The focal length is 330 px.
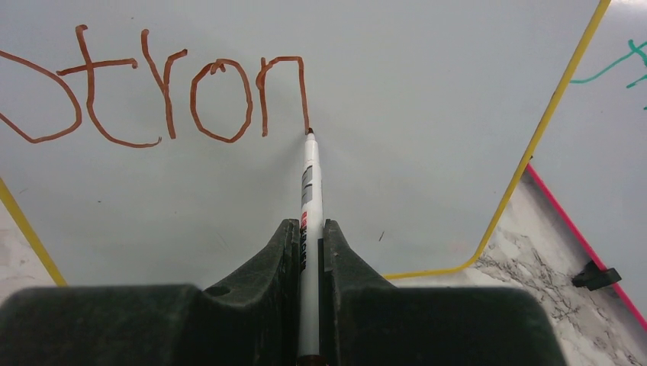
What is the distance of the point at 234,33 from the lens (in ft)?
0.545

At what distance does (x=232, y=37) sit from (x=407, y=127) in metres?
0.117

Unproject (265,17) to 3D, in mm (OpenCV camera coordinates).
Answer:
(-30, -84, 164)

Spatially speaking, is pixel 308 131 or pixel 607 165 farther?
pixel 607 165

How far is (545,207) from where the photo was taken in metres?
0.384

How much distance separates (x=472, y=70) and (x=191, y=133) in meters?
0.172

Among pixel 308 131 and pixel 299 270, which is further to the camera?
pixel 308 131

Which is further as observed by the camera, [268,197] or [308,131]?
[268,197]

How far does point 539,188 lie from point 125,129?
421mm

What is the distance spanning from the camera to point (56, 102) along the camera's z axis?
0.560 ft

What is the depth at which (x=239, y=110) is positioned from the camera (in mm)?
190

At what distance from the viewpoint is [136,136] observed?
7.43 inches

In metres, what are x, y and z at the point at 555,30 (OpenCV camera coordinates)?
(0.134, -0.090, 0.190)

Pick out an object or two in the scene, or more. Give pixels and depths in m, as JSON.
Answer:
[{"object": "board", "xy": [427, 152], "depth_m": 0.229}, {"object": "white marker", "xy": [310, 183], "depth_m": 0.157}]

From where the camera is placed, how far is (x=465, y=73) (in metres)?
0.198

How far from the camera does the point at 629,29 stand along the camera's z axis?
0.305 meters

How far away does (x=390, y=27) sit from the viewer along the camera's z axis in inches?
6.94

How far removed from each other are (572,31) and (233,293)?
23.4cm
